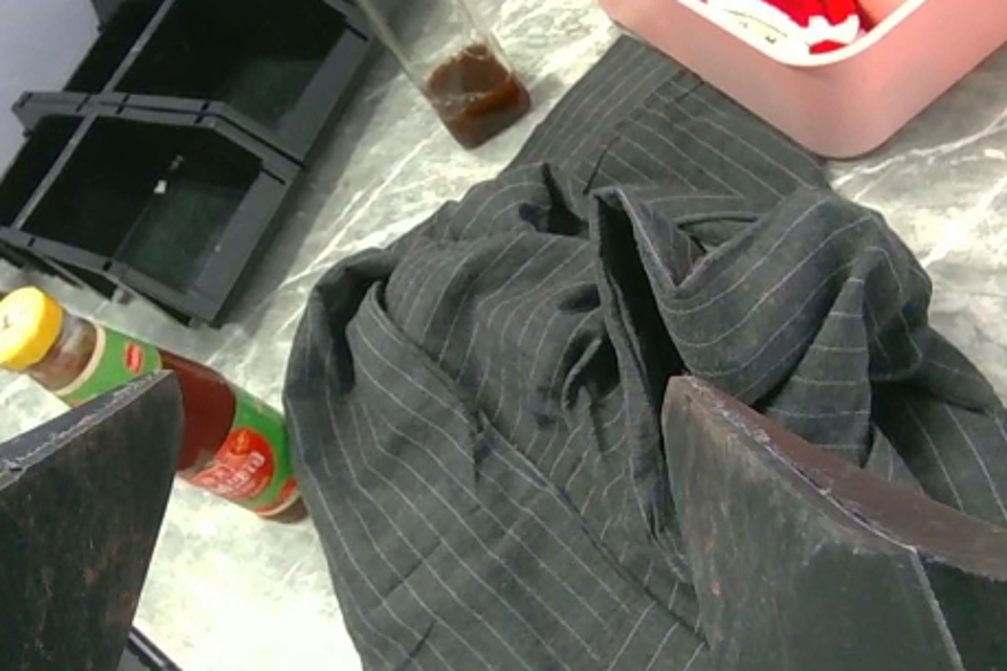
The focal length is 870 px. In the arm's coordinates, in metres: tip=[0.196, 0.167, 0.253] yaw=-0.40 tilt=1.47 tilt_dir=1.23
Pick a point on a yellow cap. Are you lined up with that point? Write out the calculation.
Yellow cap: at (23, 324)
Spot straight below the gripper: (749, 650)
Gap right in the image: about -0.217 m
Gap up in the image: about 0.105 m
Image right, in the arm's axes = (cos(yaw), sin(yaw)) = (cos(-0.40), sin(-0.40)) = (0.921, -0.389)
Image up, in the arm's axes = (-sin(yaw), cos(yaw)) = (0.389, 0.921)
Move = gap right * image right + gap up * image up = -0.217 * (0.921, -0.389) + 0.105 * (0.389, 0.921) = (-0.159, 0.181) m
New position = tip + move = (0.196, 0.167) + (-0.159, 0.181) = (0.037, 0.348) m
Distance to move = sqrt((-0.159)^2 + 0.181^2) = 0.241 m
Lined up (within 0.02 m)? 0.241 >= 0.02, so no
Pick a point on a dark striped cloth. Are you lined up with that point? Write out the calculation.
Dark striped cloth: at (482, 364)
Spot straight below the gripper: (749, 650)
Gap right in the image: about -0.094 m
Gap up in the image: about 0.131 m
Image right, in the arm's axes = (cos(yaw), sin(yaw)) = (cos(-0.40), sin(-0.40)) = (0.921, -0.389)
Image up, in the arm's axes = (-sin(yaw), cos(yaw)) = (0.389, 0.921)
Move = gap right * image right + gap up * image up = -0.094 * (0.921, -0.389) + 0.131 * (0.389, 0.921) = (-0.036, 0.157) m
New position = tip + move = (0.196, 0.167) + (-0.036, 0.157) = (0.160, 0.324) m
Distance to move = sqrt((-0.036)^2 + 0.157^2) = 0.161 m
Lined up (within 0.02 m)? 0.161 >= 0.02, so no
